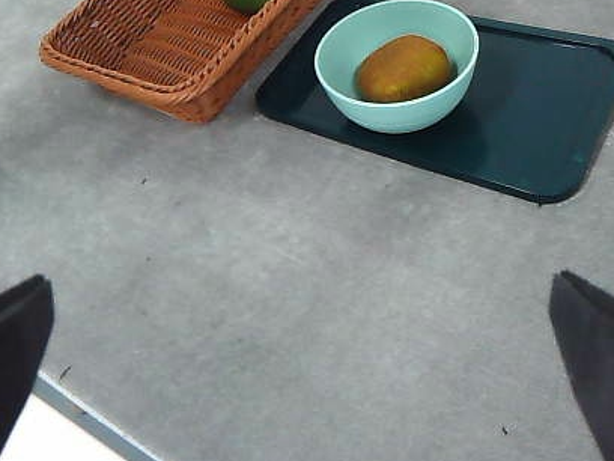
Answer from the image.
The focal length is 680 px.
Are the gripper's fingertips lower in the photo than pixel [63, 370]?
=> no
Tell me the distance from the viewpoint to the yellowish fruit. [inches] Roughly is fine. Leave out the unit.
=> 20
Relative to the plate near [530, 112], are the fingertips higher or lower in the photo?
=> lower
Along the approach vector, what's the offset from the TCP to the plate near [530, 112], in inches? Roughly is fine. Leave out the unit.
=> 14
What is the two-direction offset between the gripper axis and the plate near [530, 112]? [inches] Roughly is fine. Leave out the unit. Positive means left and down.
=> (-7, 4)
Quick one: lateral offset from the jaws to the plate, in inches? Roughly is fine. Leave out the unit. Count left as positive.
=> -7
